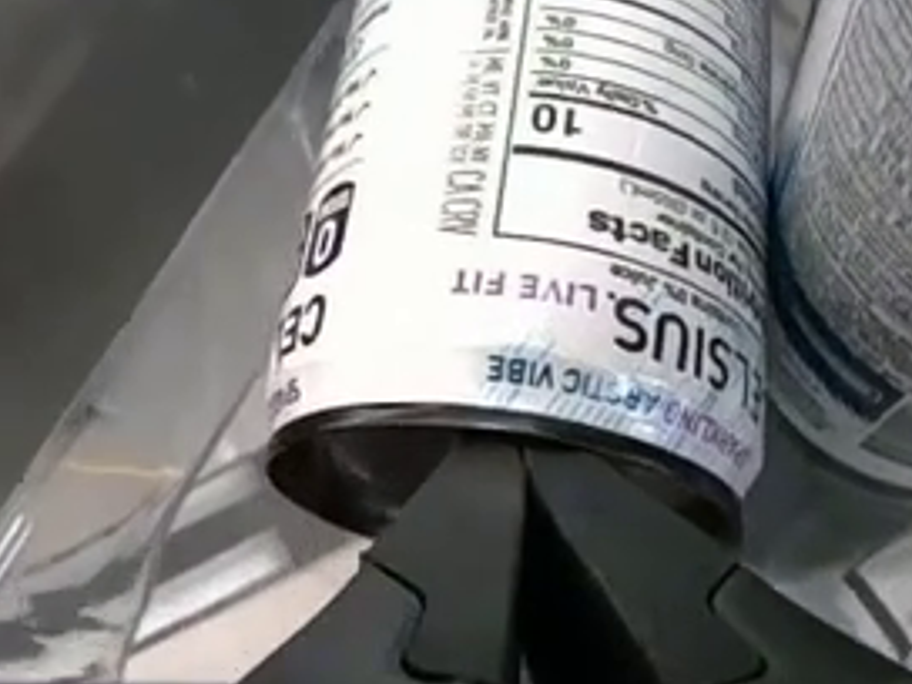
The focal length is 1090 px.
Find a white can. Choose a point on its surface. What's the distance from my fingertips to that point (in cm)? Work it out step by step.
Where the fingertips would meet: at (509, 483), depth ≈ 11.0 cm
White can: at (528, 293), depth ≈ 9.6 cm
Ahead = object depth - fingertip depth = 9.6 - 11.0 = -1.4 cm
Right of the fingertips ≈ 0.0 cm
Down from the fingertips ≈ -1.9 cm
Straight-line distance = √(ahead² + right² + down²) = √((-1.4)² + 0.0² + (-1.9)²) = 2.4 cm
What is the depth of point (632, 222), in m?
0.10
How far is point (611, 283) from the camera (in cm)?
9.7
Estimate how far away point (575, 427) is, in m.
0.09
